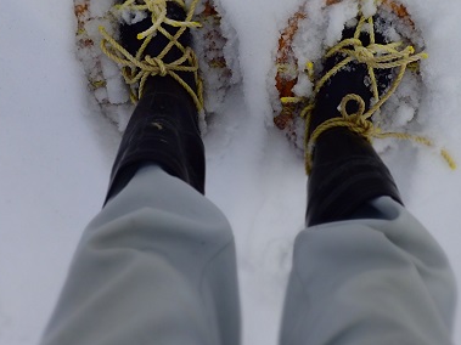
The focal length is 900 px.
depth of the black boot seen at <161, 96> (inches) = 53.3
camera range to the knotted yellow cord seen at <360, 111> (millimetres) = 1339
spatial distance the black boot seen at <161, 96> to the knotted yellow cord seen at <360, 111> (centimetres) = 29.9
